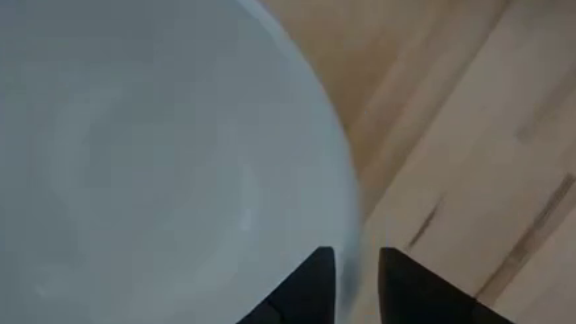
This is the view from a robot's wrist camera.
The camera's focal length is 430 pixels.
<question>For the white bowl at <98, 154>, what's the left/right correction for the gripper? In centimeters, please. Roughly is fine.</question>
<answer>10 to the left</answer>
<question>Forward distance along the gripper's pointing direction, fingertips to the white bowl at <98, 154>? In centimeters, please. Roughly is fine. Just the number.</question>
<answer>7</answer>
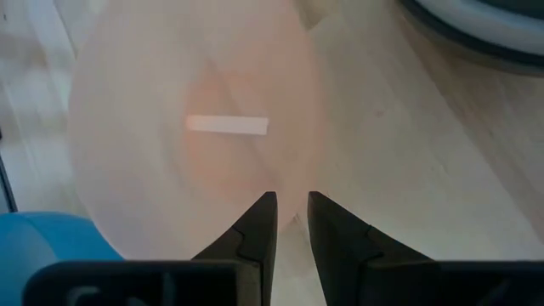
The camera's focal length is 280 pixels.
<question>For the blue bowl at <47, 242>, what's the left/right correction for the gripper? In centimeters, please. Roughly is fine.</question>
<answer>17 to the left</answer>
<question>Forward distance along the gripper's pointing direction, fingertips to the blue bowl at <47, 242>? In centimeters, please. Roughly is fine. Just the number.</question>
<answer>7</answer>
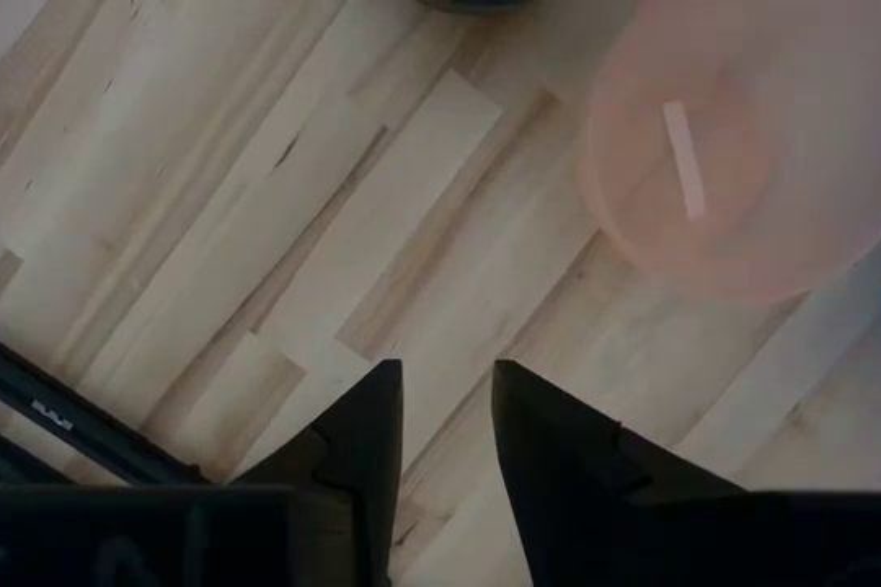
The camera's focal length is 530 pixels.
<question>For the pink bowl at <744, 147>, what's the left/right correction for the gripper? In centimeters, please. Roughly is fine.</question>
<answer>20 to the right</answer>
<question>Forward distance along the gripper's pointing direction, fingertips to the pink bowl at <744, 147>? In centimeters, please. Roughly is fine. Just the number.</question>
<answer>25</answer>
